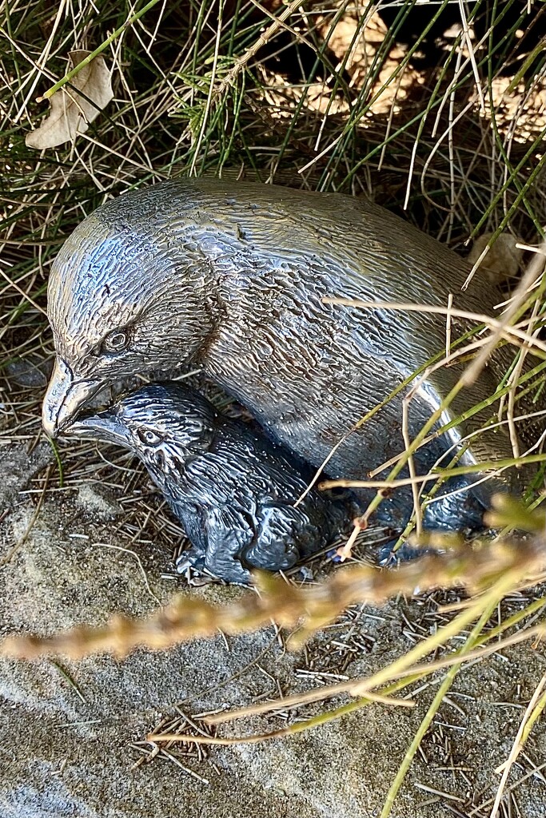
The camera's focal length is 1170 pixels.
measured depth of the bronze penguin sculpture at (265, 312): 60.5 cm
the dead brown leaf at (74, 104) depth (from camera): 67.1 cm
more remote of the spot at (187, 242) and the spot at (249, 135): The spot at (249, 135)
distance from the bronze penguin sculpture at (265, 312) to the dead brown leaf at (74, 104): 18.0 cm
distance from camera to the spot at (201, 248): 59.4 cm
